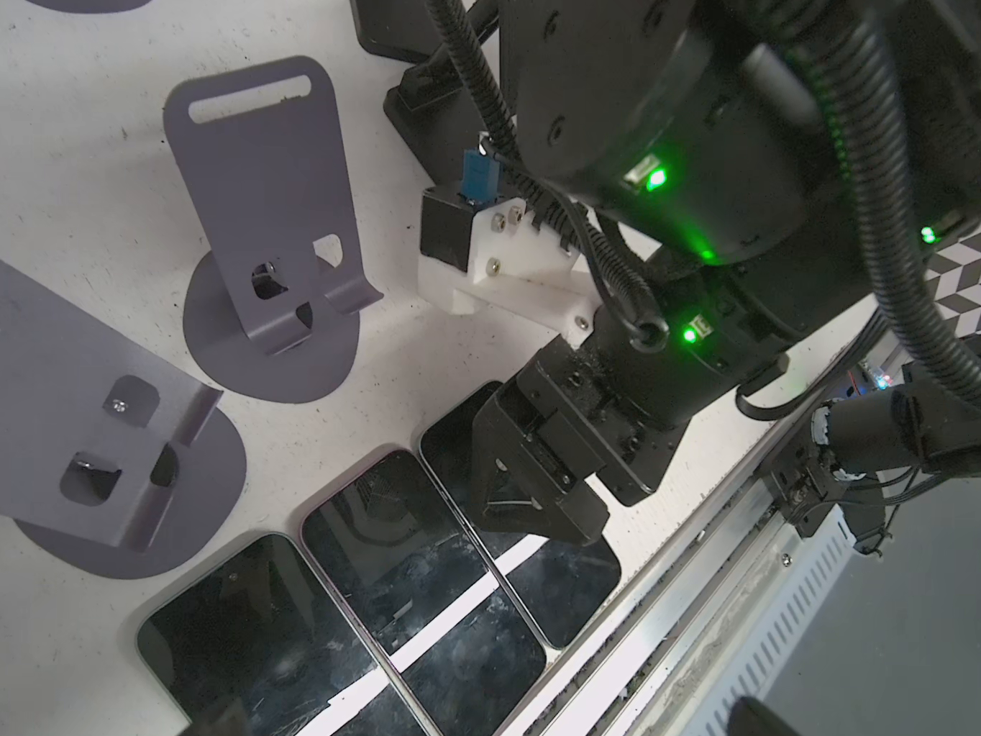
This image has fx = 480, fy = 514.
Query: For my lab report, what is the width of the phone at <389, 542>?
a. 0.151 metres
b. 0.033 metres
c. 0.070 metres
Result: c
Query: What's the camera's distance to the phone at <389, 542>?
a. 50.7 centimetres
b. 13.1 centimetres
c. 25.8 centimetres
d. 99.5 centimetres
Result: c
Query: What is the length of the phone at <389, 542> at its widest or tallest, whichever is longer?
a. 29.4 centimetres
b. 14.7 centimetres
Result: b
